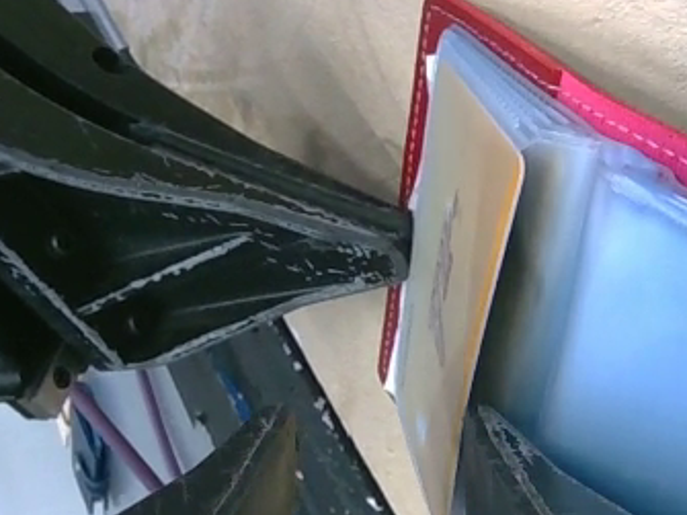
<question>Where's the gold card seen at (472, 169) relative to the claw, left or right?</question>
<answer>right</answer>
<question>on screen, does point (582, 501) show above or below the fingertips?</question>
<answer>below</answer>
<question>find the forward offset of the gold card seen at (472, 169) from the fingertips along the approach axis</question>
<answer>about 2.8 centimetres</answer>
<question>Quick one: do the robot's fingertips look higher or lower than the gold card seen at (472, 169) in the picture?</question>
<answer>lower</answer>
